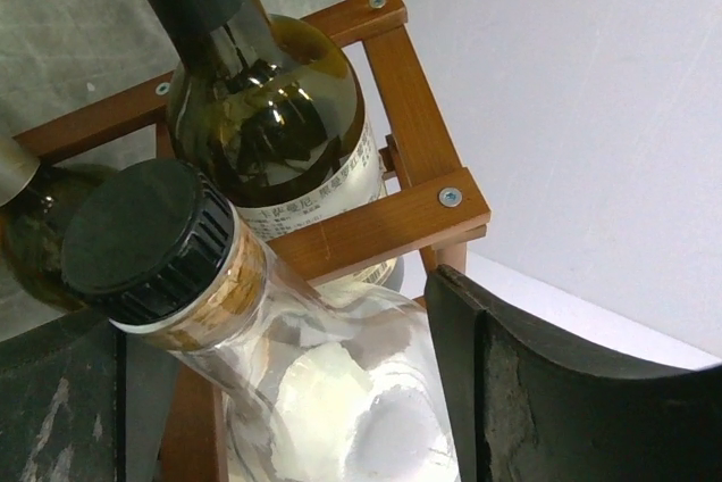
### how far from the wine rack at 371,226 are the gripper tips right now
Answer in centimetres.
roughly 3.1 centimetres

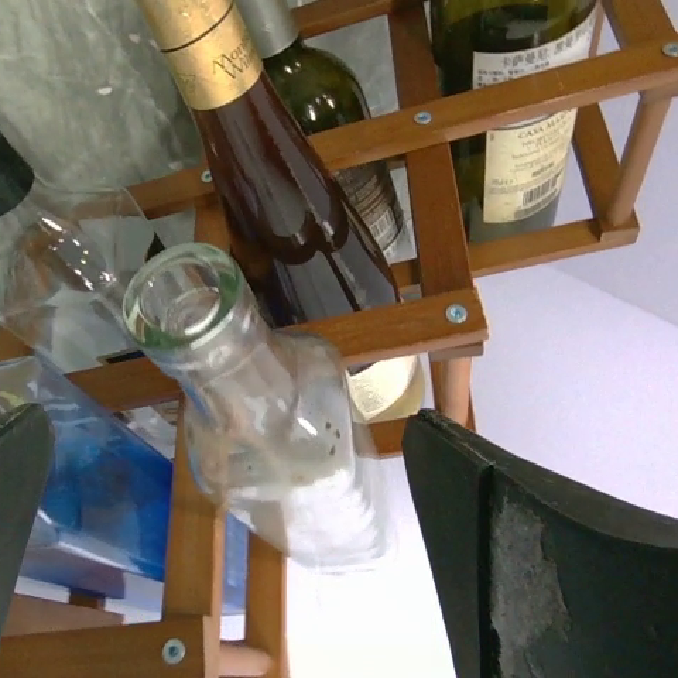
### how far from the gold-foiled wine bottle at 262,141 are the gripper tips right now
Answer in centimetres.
roughly 11.7 centimetres

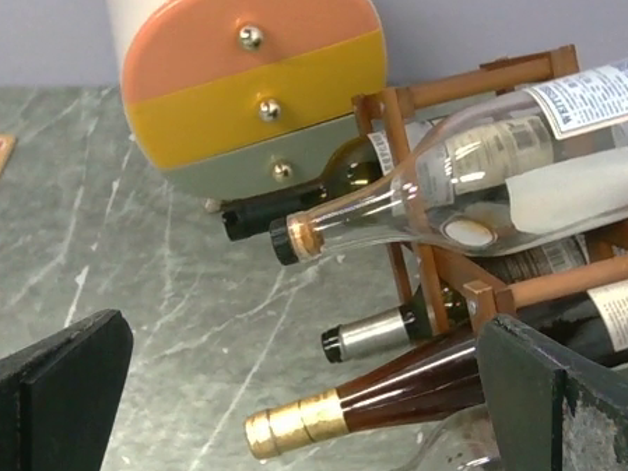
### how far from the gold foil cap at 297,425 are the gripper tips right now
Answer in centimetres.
roughly 23.6 centimetres

